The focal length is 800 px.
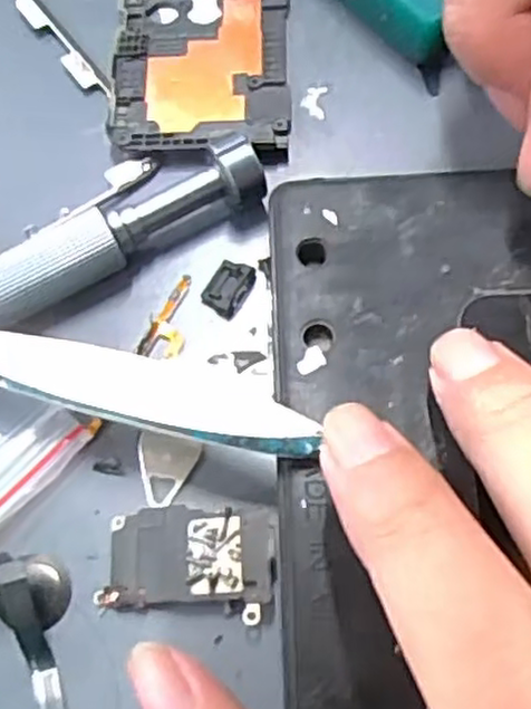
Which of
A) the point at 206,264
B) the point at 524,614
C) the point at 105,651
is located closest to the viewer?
the point at 524,614

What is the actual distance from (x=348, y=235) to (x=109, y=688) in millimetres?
107

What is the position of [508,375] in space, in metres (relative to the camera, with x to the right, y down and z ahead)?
(0.042, 0.004, 0.139)

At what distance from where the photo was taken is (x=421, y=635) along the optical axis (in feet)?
0.336

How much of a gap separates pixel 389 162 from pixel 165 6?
0.081 meters

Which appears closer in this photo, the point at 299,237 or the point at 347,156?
the point at 299,237

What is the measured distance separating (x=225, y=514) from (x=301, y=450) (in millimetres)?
25

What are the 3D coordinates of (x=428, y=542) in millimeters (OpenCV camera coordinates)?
(22, 25, 108)

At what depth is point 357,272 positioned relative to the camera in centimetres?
17.4

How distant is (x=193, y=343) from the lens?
0.610 feet

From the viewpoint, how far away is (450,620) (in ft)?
0.330

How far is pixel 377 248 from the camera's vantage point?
176 millimetres

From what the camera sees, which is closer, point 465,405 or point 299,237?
point 465,405

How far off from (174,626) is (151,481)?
0.030 m

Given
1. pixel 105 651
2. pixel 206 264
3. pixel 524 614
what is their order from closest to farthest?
1. pixel 524 614
2. pixel 105 651
3. pixel 206 264

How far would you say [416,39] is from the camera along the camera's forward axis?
0.676ft

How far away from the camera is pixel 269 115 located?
0.207 m

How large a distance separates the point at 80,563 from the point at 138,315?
0.058 metres

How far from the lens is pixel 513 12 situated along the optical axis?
0.501ft

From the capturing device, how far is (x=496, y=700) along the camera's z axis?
0.310ft

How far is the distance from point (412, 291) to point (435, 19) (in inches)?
2.94

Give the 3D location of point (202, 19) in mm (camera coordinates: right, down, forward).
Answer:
(-18, -95, 224)

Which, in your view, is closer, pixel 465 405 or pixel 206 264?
pixel 465 405
